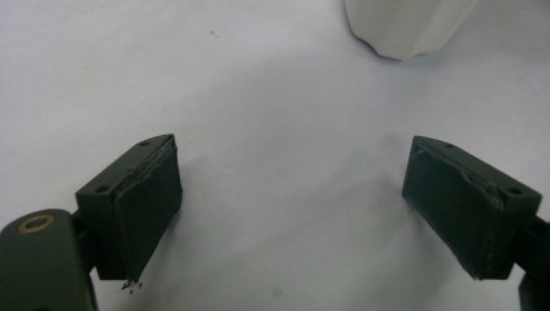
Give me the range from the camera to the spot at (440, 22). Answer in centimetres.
~10.9 cm
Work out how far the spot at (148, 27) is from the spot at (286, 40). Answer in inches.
~2.6 in
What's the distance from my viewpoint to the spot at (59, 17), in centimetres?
~13.6 cm
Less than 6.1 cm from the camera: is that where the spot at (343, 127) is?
No
